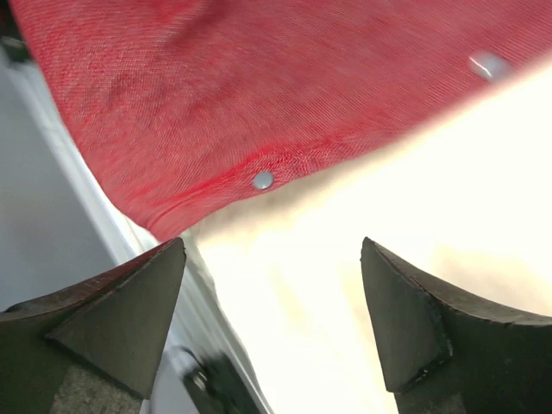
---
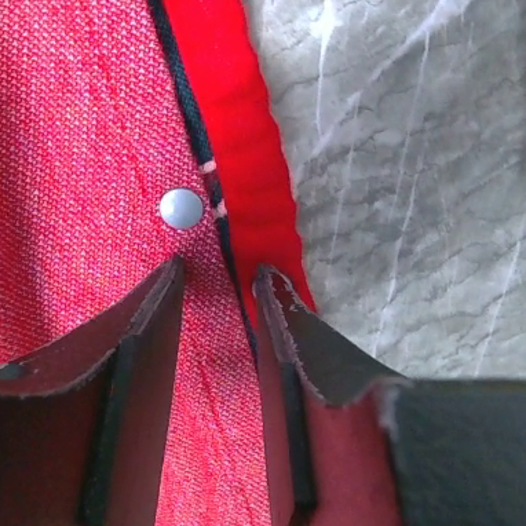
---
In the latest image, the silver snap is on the left.
